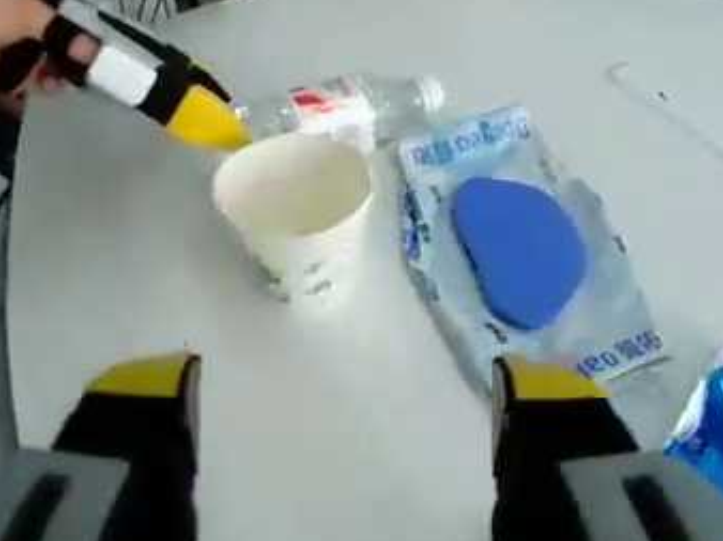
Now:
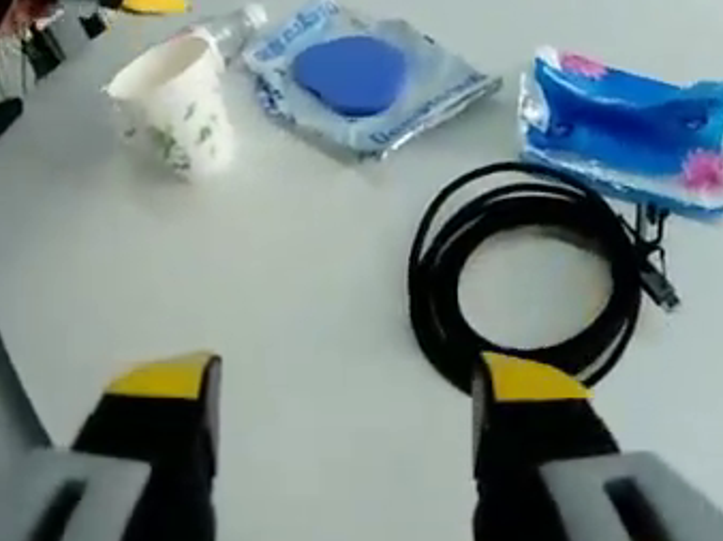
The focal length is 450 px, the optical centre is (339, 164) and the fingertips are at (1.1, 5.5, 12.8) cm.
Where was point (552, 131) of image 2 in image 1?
[689, 444]
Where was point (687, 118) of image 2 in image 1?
out of view
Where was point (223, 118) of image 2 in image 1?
[351, 262]
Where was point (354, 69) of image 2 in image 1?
[524, 247]
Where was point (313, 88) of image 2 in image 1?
[469, 250]
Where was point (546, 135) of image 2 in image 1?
[682, 448]
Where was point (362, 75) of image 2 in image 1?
[531, 264]
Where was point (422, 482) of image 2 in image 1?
out of view
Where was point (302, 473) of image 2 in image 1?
out of view
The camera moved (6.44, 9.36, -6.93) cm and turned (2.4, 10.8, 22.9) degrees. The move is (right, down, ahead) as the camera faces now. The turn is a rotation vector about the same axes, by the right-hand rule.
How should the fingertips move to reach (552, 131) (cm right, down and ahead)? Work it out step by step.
Same point in image 1: (689, 444)
Lens distortion: too large to triangulate
Depth by eye ≈ 23.8 cm
Right of the camera ≈ 12.3 cm
Down from the camera ≈ -1.9 cm
Offset = (right, down, depth) − fingertips = (12.3, -1.9, 23.8) − (1.1, 5.5, 12.8) = (11.2, -7.4, 11.0) cm
Between the fingers? no
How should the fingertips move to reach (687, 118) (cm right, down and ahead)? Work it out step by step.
Same point in image 1: out of view, so can't triangulate
Depth by eye ≈ 19.4 cm
Right of the camera ≈ 19.3 cm
Down from the camera ≈ -2.5 cm
Offset = (right, down, depth) − fingertips = (19.3, -2.5, 19.4) − (1.1, 5.5, 12.8) = (18.2, -8.0, 6.6) cm
Between the fingers? no
